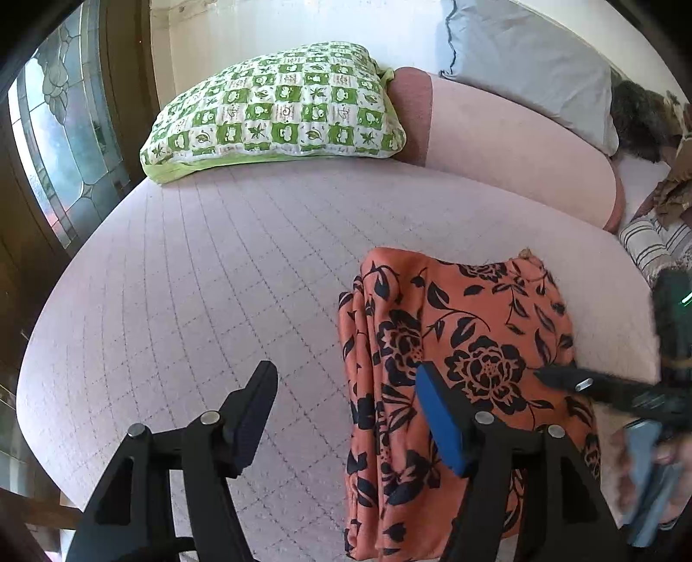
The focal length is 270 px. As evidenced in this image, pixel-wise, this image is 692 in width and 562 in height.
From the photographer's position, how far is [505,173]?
475 mm

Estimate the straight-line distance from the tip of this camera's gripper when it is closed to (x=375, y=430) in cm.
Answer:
6.6

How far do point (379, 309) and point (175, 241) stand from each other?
0.287 meters

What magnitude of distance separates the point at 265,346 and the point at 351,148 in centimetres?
36.3

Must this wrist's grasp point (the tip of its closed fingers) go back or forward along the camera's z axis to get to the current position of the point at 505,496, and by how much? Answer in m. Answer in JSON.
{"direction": "back", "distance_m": 0.089}

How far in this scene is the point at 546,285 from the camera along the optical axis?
0.774ft

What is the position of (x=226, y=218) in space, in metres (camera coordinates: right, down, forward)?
(-0.166, -0.110, 0.337)

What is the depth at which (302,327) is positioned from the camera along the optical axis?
23.9 cm

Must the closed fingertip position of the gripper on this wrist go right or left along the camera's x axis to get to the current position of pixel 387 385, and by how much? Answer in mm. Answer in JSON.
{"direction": "right", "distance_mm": 29}

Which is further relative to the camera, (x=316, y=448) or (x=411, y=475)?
(x=316, y=448)

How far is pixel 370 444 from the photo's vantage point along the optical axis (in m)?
0.156

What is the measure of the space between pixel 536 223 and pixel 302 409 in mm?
518

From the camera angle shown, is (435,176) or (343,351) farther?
(435,176)

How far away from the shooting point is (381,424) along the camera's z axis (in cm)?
16.0

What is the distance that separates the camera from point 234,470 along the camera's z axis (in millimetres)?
62

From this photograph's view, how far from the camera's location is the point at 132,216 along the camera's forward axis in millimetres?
347

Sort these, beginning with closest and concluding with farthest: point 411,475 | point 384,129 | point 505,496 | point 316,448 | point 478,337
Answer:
1. point 505,496
2. point 411,475
3. point 316,448
4. point 478,337
5. point 384,129

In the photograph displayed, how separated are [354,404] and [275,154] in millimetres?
415

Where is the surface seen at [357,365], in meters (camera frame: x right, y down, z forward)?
(0.009, 0.053, 0.202)

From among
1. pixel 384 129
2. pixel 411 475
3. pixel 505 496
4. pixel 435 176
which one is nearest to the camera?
pixel 505 496

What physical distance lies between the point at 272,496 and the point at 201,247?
11.32 inches

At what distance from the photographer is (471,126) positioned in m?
0.443

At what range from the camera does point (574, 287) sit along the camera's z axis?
309 mm

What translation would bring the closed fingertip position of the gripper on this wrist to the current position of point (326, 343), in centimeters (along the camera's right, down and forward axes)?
(-1.7, 0.7, 10.1)

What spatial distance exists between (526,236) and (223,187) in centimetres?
52.3

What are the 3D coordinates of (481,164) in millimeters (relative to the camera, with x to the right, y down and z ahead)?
(297, -288, 479)

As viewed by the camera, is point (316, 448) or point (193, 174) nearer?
point (316, 448)
